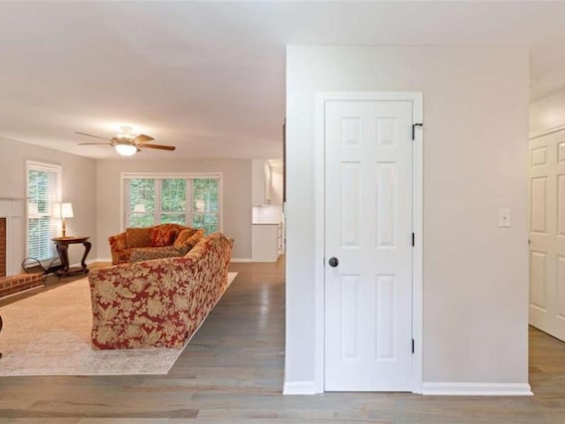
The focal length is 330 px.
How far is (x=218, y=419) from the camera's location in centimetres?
206

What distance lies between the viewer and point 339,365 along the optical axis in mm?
2324

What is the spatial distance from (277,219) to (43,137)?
16.8 ft

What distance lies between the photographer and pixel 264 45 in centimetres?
233

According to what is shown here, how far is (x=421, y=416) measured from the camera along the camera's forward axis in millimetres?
2036

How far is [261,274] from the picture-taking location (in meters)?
6.34

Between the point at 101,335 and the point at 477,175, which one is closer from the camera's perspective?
the point at 477,175

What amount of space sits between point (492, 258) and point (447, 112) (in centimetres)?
109

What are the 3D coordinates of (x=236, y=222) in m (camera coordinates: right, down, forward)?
(-1.09, 0.25, 7.81)

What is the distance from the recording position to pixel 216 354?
116 inches

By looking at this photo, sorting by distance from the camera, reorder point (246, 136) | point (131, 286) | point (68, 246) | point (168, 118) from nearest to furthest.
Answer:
point (131, 286) → point (168, 118) → point (246, 136) → point (68, 246)

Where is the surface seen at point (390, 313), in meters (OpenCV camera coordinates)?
(0.77, 0.72, 2.31)

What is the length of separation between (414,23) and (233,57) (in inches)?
51.6

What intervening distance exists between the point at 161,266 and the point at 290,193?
1.53 meters

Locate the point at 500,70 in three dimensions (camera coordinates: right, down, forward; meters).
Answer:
(1.56, -1.01, 2.27)

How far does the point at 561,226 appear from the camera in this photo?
3.09 metres

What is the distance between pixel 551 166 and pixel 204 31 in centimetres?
348

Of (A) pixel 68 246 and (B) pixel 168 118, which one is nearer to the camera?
(B) pixel 168 118

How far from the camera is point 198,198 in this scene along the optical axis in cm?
789

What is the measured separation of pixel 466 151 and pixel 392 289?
1.12m

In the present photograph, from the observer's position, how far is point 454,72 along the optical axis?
7.50 ft

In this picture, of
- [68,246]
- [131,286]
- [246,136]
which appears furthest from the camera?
[68,246]
